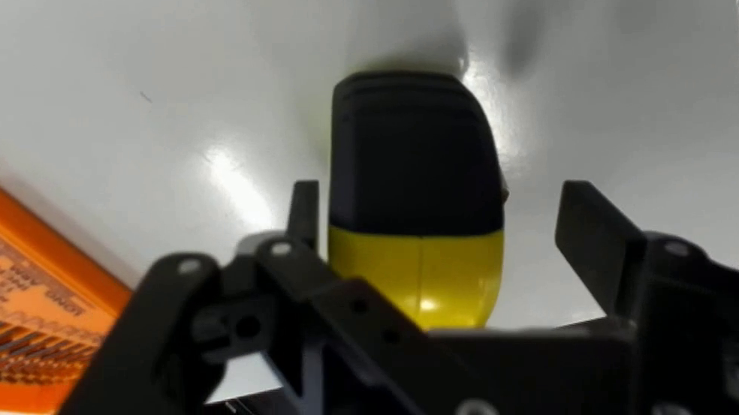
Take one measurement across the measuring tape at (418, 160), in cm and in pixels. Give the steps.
Actual span ≈ 4.6 cm
Edges: (329, 197), (503, 203)
Apparent span = sqrt((503 - 329)^2 + (203 - 197)^2) = 174 px
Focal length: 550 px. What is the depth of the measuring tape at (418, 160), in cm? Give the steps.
Depth = focal length * actual span / apparent span = 550 * 4.6 / 174 = 14.5 cm
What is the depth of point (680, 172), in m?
0.20
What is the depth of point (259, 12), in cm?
17.3
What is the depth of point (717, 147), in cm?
19.7
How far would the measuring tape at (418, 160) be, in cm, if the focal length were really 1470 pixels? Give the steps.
Depth = focal length * actual span / apparent span = 1470 * 4.6 / 174 = 38.9 cm
